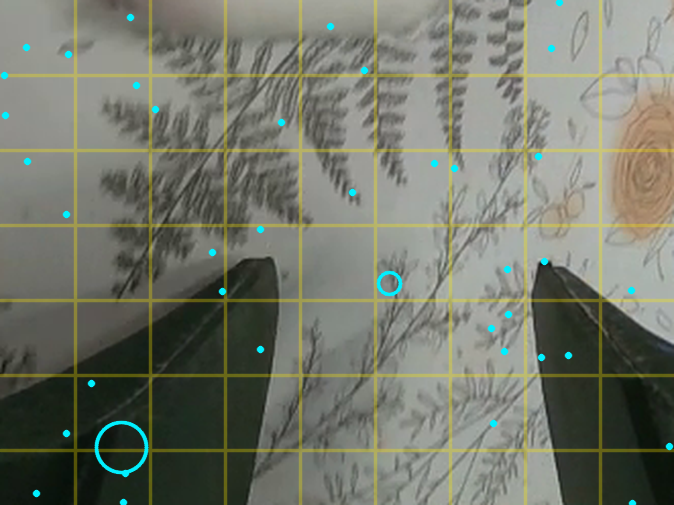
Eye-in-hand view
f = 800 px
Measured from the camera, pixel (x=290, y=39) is 14.8 centimeters away.
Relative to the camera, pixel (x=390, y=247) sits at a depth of 17.7 centimeters.
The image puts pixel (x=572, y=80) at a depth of 20.0 centimeters.
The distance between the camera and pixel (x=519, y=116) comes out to 19.2 centimeters.
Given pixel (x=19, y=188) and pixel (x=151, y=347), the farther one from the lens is pixel (x=19, y=188).
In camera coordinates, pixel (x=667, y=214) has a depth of 24.5 centimeters.
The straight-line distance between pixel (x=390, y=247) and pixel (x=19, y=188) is 7.9 centimeters.
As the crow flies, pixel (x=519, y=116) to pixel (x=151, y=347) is 12.0 centimeters.
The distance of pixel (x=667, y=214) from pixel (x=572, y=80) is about 7.0 centimeters.
